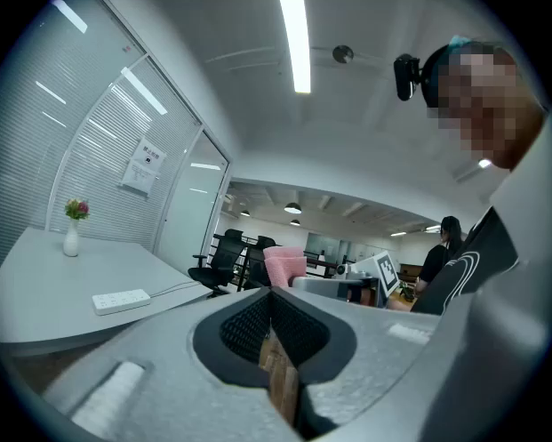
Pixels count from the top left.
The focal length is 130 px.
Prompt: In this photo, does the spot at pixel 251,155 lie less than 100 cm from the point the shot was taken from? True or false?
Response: False.

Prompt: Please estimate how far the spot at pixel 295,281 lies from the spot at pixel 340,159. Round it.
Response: Approx. 257 cm.

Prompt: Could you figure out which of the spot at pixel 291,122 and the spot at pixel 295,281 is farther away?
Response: The spot at pixel 291,122.

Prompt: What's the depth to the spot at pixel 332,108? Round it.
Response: Approx. 199 cm.

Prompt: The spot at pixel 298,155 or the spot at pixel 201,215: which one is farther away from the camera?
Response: The spot at pixel 298,155.

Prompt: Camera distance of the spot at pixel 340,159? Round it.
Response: Approx. 215 cm.

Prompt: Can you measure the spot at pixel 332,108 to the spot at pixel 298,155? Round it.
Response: Approx. 120 cm.

